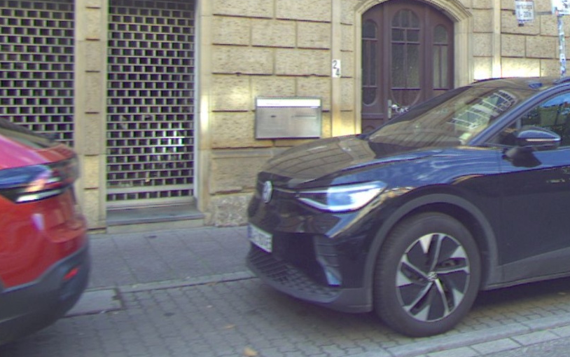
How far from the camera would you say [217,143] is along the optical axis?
7831 millimetres

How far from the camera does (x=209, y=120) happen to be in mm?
7749

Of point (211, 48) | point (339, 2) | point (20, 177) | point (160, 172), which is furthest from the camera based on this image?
point (160, 172)

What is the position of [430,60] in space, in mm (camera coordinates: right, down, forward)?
(2113, -1631, 9775)

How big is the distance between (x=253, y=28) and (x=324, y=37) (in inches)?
34.7

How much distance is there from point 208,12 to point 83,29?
4.19 ft

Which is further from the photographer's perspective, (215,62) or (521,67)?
(521,67)

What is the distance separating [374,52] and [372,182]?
4.86 metres

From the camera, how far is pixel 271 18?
25.8 ft

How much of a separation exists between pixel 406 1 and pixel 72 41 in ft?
13.6

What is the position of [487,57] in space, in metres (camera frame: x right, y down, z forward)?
(2.73, -1.56, 8.96)

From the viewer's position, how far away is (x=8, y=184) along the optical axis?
3580mm

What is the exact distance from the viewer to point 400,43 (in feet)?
34.9

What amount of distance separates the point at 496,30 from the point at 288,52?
3.00 metres

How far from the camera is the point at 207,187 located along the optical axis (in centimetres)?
778

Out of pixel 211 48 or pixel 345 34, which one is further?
pixel 345 34

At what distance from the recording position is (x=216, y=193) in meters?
7.73

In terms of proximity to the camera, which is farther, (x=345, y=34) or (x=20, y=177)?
(x=345, y=34)

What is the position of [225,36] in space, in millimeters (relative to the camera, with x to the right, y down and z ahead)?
(-644, -1519, 7718)

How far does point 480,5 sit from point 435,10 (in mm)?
607

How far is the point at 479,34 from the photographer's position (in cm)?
895

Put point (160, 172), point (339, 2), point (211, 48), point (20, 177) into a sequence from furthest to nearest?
point (160, 172) > point (339, 2) > point (211, 48) > point (20, 177)

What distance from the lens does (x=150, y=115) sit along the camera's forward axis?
9931mm
